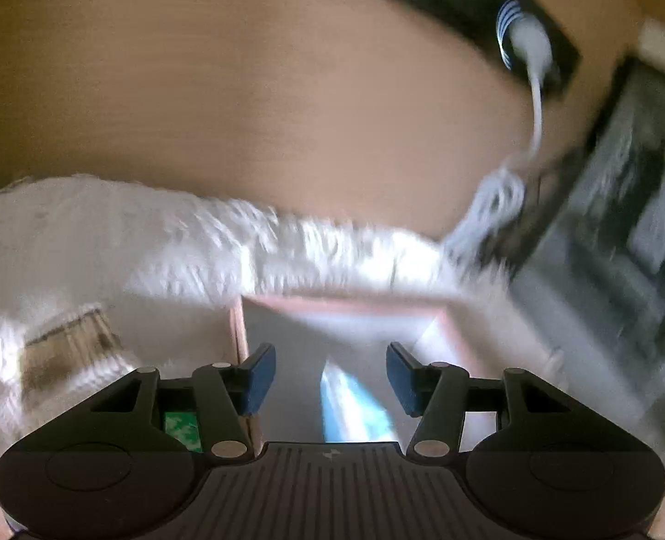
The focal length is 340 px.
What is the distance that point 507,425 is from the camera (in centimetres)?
6.5

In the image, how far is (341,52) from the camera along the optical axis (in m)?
0.22

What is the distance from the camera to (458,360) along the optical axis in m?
0.29

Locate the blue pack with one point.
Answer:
(352, 408)

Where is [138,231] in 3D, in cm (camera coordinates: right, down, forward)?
(-13.1, -2.6, 20.7)

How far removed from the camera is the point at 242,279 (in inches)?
10.46

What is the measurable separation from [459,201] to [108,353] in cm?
37.3

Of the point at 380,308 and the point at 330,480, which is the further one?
the point at 380,308

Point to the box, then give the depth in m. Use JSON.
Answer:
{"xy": [342, 305], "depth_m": 0.275}

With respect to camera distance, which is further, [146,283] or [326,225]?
[326,225]

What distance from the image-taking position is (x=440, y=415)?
7.4 cm

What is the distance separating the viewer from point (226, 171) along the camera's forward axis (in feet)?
0.83

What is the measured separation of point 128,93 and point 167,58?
0.116 ft

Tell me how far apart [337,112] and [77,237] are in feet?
0.71

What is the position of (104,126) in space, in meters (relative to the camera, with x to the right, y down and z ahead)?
(-0.156, -0.099, 0.184)

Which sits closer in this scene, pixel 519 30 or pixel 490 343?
pixel 519 30

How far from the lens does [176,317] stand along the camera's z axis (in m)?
0.23

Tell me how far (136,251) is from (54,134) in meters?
0.11

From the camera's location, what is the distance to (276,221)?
0.28 metres
